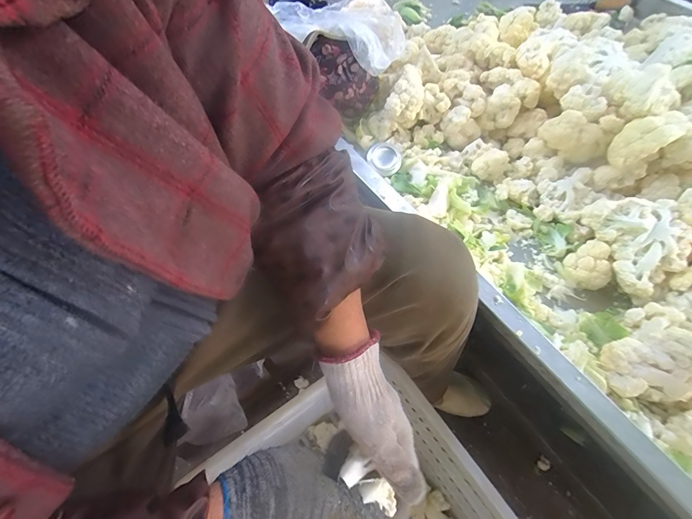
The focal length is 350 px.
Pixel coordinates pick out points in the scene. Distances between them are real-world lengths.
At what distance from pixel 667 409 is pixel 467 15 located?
1.00 metres

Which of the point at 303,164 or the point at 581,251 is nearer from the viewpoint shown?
the point at 303,164

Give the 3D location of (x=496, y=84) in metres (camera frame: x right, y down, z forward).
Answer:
(0.295, -0.344, 0.695)

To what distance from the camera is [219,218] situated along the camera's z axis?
224 millimetres

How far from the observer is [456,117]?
67.7 cm

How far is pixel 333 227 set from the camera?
326 mm

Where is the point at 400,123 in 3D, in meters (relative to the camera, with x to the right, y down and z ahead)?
(0.108, -0.268, 0.695)

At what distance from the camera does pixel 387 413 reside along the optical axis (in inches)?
12.98

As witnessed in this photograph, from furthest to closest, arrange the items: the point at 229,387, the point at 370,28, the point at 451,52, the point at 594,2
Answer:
the point at 594,2
the point at 451,52
the point at 370,28
the point at 229,387

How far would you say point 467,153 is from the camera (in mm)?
687

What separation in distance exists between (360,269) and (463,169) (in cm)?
45.5

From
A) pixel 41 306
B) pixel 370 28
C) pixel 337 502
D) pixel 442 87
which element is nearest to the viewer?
pixel 41 306

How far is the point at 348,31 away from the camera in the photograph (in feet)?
1.99

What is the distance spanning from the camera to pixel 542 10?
88.0 cm

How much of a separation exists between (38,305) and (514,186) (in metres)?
0.67

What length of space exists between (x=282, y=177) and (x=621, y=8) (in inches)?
43.15

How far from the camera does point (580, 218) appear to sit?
58.8 centimetres

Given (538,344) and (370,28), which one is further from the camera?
(370,28)

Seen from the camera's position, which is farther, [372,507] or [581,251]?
[581,251]

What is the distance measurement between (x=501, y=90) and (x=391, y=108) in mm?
209

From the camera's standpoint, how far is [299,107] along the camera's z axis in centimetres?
28.9

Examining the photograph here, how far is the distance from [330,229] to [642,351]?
409 millimetres

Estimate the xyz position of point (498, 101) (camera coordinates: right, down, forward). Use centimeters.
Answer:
(28.7, -29.8, 66.6)
